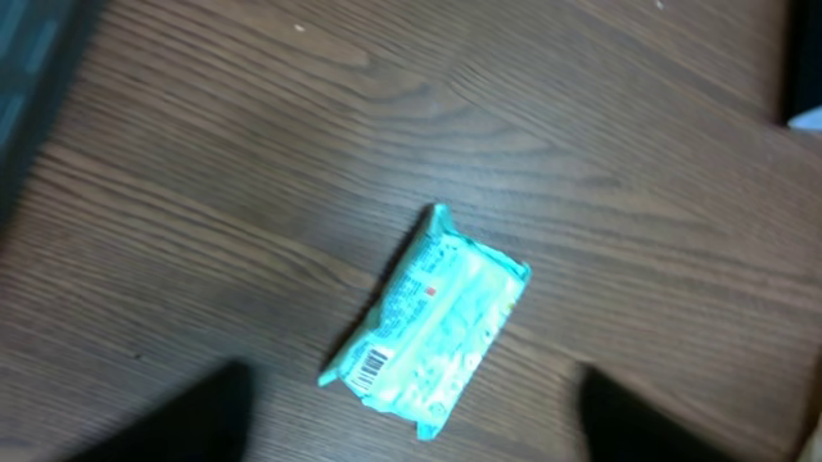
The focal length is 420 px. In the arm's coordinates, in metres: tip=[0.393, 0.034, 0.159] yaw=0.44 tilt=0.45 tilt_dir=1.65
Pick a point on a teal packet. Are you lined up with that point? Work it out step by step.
Teal packet: pixel (412, 353)
Going straight down, the gripper lands at: (364, 276)
Error right in the picture ≈ 0.027 m
Error up in the picture ≈ -0.043 m
Picture right, in the arm's axes = (cos(yaw), sin(yaw)) = (cos(0.44), sin(0.44)) = (0.905, 0.426)
Picture up, in the arm's axes = (-sin(yaw), cos(yaw)) = (-0.426, 0.905)
Move = error right × picture right + error up × picture up = 0.027 × (0.905, 0.426) + (-0.043) × (-0.426, 0.905) = (0.043, -0.027) m
New position = tip + move = (0.393, 0.034) + (0.043, -0.027) = (0.436, 0.007) m
Length of the move = √(0.043² + (-0.027)²) = 0.051 m
Lined up (within 0.02 m)? 0.051 ≥ 0.02, so no
